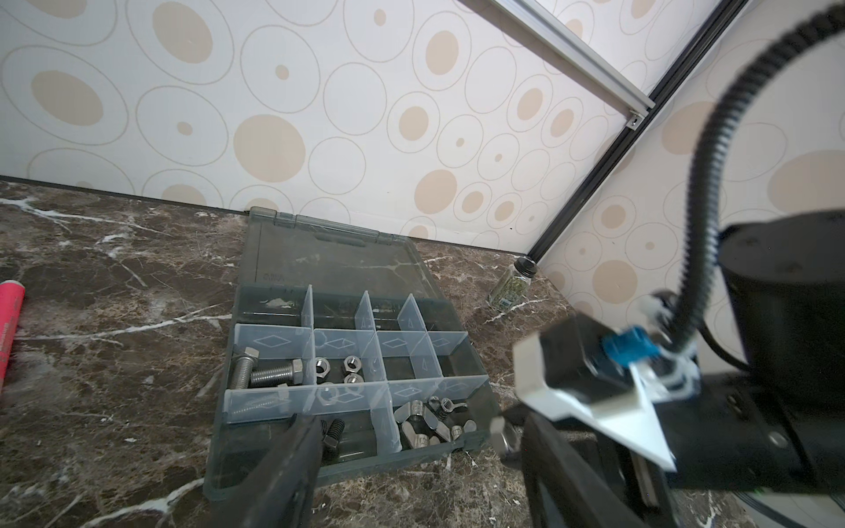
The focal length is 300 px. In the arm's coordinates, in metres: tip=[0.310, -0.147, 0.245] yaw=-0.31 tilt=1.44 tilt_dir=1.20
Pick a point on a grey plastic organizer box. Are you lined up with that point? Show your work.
Grey plastic organizer box: pixel (402, 457)
Where the gripper would land if lowered straight down: below the picture
Gap right in the picture ≈ 0.073 m
Gap up in the picture ≈ 0.082 m
Picture right, in the arm's axes = (cos(yaw), sin(yaw)) = (cos(-0.31), sin(-0.31)) = (0.952, -0.305)
Picture up, in the arm's axes = (-sin(yaw), cos(yaw)) = (0.305, 0.952)
Move = gap right × picture right + gap up × picture up = 0.073 × (0.952, -0.305) + 0.082 × (0.305, 0.952) = (0.095, 0.056) m
Target = tip + move = (0.310, -0.147) + (0.095, 0.056) = (0.405, -0.091) m
Length of the move = √(0.095² + 0.056²) = 0.110 m
Lined up (within 0.02 m)? 0.110 ≥ 0.02, so no
